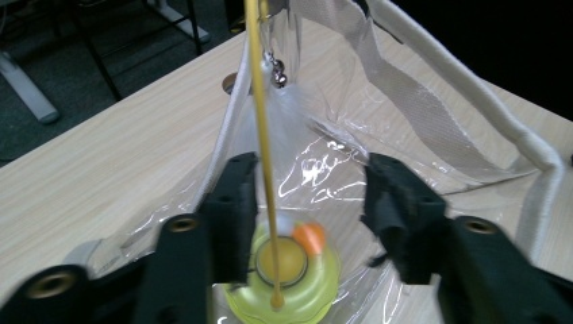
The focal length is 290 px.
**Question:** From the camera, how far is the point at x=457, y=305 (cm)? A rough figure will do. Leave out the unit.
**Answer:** 7

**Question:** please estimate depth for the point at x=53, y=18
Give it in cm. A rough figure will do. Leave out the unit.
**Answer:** 145

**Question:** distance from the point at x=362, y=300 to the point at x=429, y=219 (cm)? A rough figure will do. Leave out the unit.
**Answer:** 20

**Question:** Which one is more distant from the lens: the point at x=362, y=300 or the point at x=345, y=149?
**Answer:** point at x=345, y=149

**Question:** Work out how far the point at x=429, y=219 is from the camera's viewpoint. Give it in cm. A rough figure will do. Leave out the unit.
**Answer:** 8

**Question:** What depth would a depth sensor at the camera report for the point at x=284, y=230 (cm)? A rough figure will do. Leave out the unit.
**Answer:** 22

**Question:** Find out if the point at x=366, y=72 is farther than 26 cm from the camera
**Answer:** no

